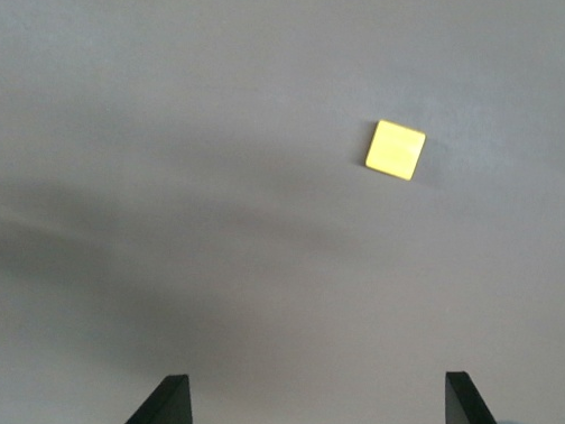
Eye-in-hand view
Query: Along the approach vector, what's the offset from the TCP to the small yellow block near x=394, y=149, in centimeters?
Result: 29.2 cm
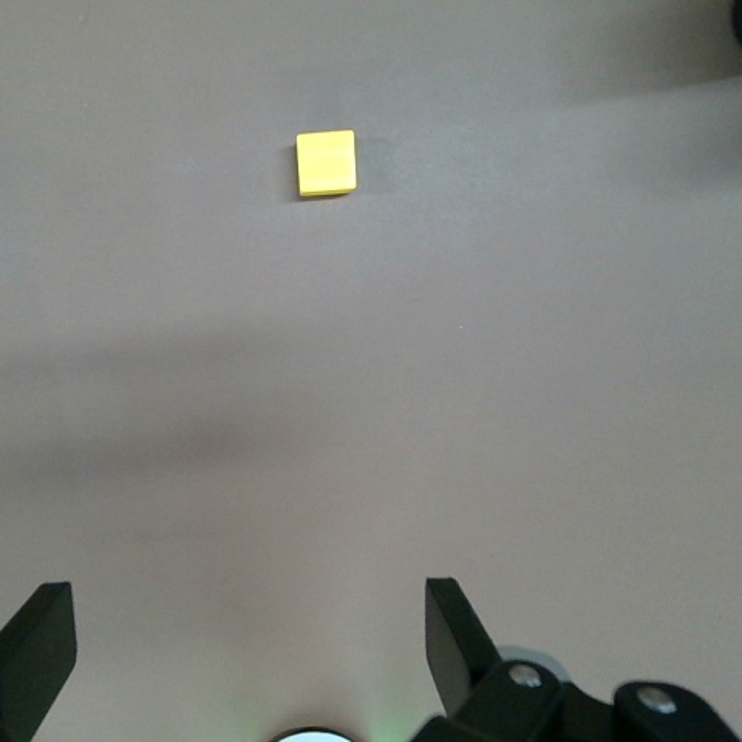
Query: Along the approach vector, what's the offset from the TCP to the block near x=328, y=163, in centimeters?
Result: 38.1 cm
